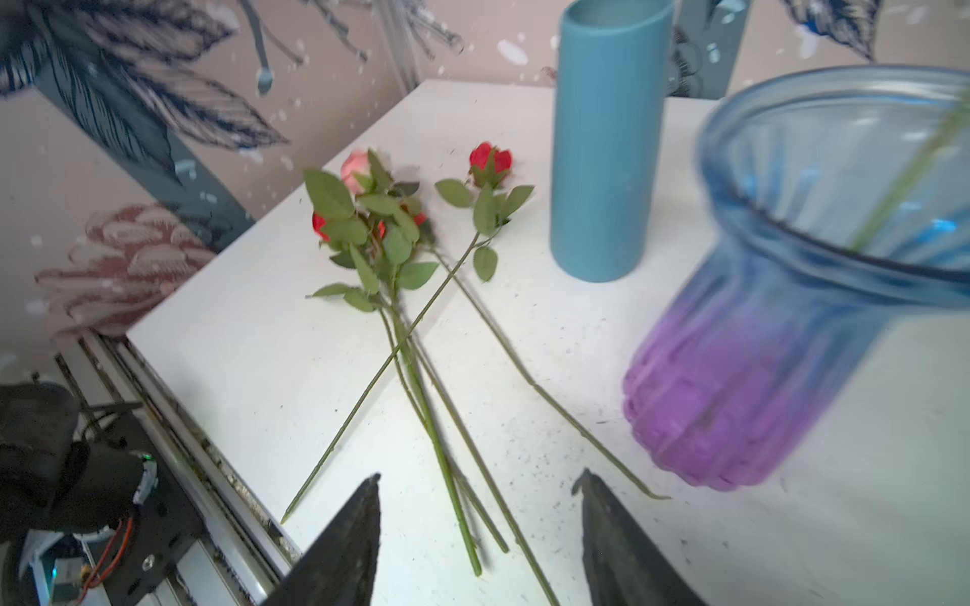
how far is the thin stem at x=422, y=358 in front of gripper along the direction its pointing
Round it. about 22 cm
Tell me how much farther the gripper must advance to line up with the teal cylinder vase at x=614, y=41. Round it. about 18 cm
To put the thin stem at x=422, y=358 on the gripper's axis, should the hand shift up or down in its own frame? down
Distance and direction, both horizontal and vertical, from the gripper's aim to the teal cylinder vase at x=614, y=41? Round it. right by 8 cm / up by 12 cm
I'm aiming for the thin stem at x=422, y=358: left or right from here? left
